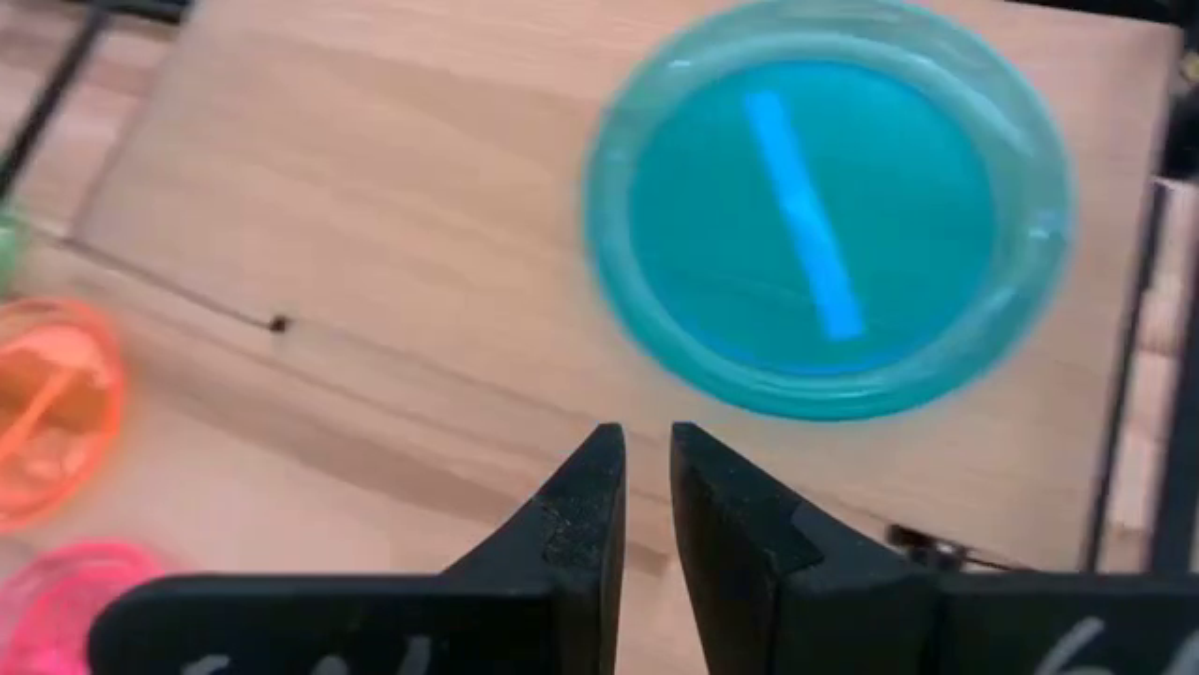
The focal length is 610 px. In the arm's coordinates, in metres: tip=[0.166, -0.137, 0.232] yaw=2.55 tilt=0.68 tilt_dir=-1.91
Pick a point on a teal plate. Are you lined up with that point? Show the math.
Teal plate: at (830, 186)
Where the gripper would land if it went straight down: (684, 482)
Gap right in the image ≈ 0.056 m
Gap up in the image ≈ 0.101 m
Image right, in the arm's axes = (cos(yaw), sin(yaw)) = (cos(2.55), sin(2.55)) = (-0.830, 0.558)
Image up, in the arm's axes = (-sin(yaw), cos(yaw)) = (-0.558, -0.830)
Move = gap right · image right + gap up · image up = 0.056 · (-0.830, 0.558) + 0.101 · (-0.558, -0.830) = (-0.103, -0.053) m
New position = tip + move = (0.166, -0.137) + (-0.103, -0.053) = (0.063, -0.190) m
Distance to move = √((-0.103)² + (-0.053)²) = 0.116 m
Lined up (within 0.02 m)? 0.116 ≥ 0.02, so no
